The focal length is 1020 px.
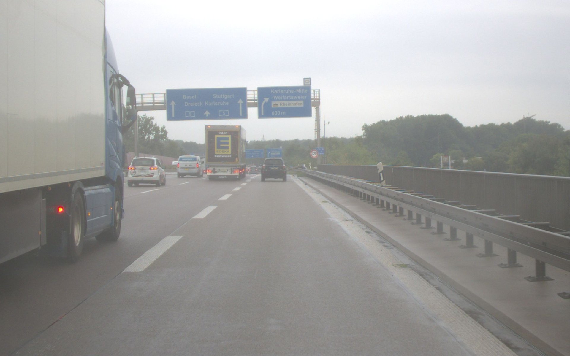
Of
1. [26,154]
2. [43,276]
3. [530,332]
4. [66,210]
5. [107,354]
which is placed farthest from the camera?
[66,210]

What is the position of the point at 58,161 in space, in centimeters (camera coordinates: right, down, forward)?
(-271, -15, 1226)

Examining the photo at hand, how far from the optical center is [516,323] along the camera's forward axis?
8.55 meters

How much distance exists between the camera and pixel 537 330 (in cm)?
799

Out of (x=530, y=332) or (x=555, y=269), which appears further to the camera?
(x=555, y=269)

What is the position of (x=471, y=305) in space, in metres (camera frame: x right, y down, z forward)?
(1.82, 1.26, 9.83)

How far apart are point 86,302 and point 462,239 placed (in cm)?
735

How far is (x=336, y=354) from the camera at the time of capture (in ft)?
24.2

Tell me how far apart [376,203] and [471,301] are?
17.4 metres

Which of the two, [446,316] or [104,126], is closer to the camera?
[446,316]

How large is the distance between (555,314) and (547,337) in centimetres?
96

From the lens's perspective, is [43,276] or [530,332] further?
[43,276]

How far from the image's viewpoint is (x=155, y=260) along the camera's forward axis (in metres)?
14.0

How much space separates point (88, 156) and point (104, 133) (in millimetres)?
1834

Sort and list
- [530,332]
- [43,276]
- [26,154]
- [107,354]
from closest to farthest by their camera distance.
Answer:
[107,354] → [530,332] → [26,154] → [43,276]

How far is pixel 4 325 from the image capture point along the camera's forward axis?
340 inches

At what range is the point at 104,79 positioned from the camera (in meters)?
15.9

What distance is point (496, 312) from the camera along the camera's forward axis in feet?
30.5

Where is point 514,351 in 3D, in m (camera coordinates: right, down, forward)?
(1.71, 1.31, 7.51)

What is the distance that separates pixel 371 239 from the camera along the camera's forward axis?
1739 centimetres

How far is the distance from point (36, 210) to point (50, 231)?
33cm

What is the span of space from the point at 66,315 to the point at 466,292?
4128 mm

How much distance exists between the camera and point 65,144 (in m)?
12.7
